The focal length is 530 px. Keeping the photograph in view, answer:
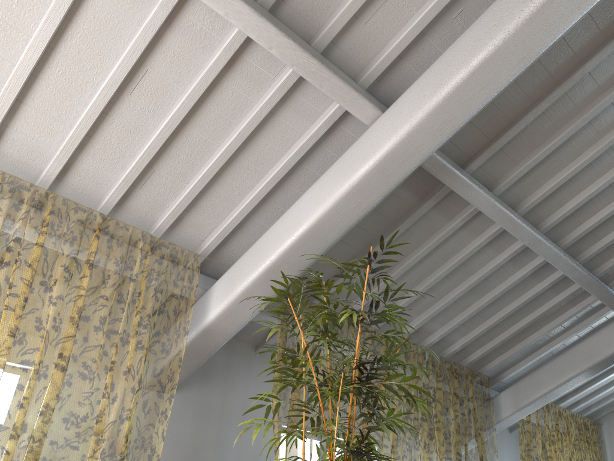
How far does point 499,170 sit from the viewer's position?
443cm

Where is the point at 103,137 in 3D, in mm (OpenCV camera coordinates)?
(-1322, -606, 3454)

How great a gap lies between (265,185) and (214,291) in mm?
932

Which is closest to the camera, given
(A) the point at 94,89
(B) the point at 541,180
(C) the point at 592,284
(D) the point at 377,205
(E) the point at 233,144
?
(A) the point at 94,89

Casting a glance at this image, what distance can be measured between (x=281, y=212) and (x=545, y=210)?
2.51 m

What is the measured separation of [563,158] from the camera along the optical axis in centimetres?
450

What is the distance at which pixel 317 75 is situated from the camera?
3190mm

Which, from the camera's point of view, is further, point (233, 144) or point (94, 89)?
point (233, 144)

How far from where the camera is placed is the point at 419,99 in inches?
127

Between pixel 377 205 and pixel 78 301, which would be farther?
pixel 78 301

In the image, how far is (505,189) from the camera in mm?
4606

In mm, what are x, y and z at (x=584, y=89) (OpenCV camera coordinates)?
(2105, -1067, 4037)

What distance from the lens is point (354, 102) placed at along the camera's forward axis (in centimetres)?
338

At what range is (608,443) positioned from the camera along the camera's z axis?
8.51 m

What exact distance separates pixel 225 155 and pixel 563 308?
4589 millimetres

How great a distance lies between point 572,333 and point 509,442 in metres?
2.66

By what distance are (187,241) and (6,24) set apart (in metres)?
1.93

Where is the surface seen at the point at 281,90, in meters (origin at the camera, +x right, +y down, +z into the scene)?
(-0.16, -0.90, 3.43)

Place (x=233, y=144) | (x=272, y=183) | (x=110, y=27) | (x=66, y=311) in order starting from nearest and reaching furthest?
1. (x=110, y=27)
2. (x=233, y=144)
3. (x=272, y=183)
4. (x=66, y=311)

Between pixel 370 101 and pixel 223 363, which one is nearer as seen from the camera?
pixel 370 101

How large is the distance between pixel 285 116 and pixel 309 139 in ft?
0.78

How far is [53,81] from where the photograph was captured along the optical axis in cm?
314

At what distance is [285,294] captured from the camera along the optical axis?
11.2 feet
